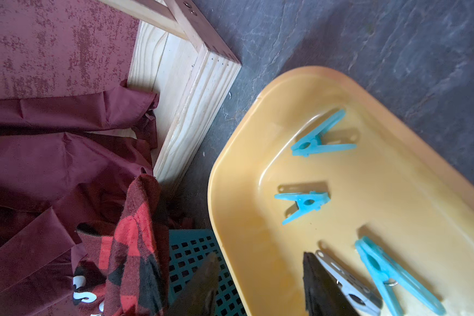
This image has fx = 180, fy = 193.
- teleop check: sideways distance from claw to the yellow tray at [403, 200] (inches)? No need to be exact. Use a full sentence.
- The horizontal offset in the image from the tool tip to the yellow tray at [403, 200] is 4 in right.
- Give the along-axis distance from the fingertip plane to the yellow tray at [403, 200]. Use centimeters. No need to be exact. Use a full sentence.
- The along-axis distance from the fingertips to the yellow tray at [403, 200] works out to 4 cm.
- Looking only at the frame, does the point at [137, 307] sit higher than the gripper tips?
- No.
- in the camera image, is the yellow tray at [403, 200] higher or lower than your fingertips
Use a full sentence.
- The yellow tray at [403, 200] is higher in the camera image.
